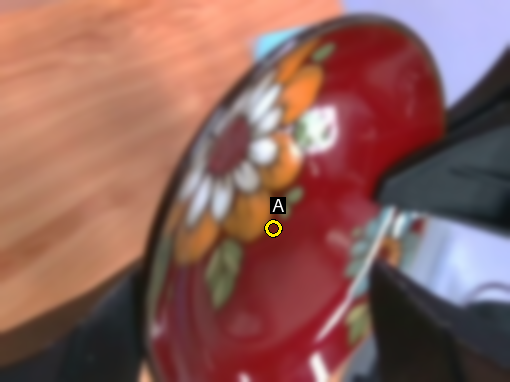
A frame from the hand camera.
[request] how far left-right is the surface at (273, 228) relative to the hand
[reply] right 4 mm
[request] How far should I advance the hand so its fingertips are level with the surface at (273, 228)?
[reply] 22 mm
